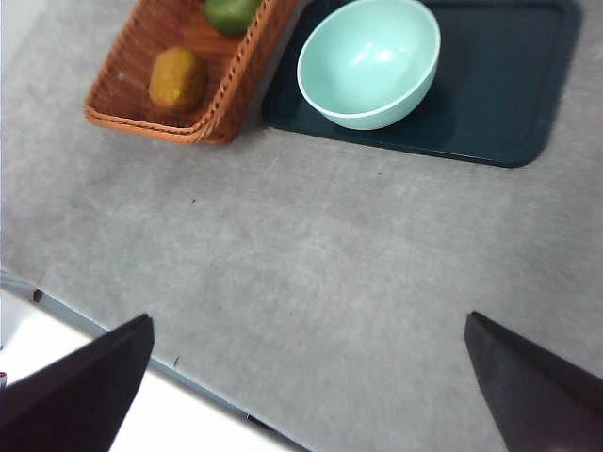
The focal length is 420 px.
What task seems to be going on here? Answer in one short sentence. A gripper seems to be getting ready to move items on a table.
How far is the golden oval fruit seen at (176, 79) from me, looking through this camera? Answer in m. approx. 0.434 meters
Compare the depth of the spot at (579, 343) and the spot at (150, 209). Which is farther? the spot at (150, 209)
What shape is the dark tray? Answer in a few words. Rectangular with rounded corners
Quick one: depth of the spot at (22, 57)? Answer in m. approx. 0.682 meters
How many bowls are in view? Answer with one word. One
